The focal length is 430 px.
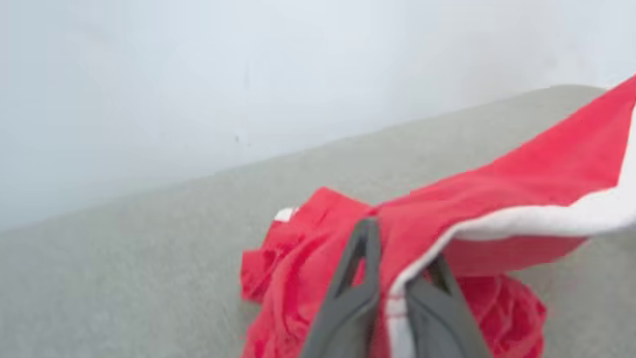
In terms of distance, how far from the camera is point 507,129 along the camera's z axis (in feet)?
1.528

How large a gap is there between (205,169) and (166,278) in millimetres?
413

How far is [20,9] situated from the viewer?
1.664 ft

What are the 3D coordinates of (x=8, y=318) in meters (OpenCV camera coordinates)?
(-0.176, 0.080, 0.264)

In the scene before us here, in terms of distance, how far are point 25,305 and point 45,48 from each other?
0.366 m

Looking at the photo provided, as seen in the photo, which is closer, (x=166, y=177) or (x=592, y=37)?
(x=166, y=177)

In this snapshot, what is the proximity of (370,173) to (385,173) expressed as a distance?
0.014 m

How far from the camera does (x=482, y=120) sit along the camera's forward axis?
1.635ft

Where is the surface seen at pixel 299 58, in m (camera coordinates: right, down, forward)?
(-0.025, -0.182, 0.673)

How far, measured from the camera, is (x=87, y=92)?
56.9cm

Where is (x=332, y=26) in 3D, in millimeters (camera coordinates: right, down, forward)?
(25, -234, 674)

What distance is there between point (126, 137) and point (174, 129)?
0.198 ft

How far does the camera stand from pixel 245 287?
0.848ft

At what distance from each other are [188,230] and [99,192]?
357 millimetres

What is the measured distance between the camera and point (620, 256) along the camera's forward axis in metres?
0.270

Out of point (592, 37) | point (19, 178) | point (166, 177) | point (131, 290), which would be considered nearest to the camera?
point (131, 290)

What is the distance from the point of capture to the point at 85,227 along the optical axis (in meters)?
0.349

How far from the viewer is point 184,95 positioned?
2.040 ft

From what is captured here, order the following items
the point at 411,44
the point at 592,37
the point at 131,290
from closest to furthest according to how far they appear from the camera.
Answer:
the point at 131,290 < the point at 411,44 < the point at 592,37

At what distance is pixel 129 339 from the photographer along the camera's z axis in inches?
9.47

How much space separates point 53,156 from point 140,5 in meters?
0.216

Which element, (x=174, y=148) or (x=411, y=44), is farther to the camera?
(x=411, y=44)

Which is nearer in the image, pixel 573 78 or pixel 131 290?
pixel 131 290
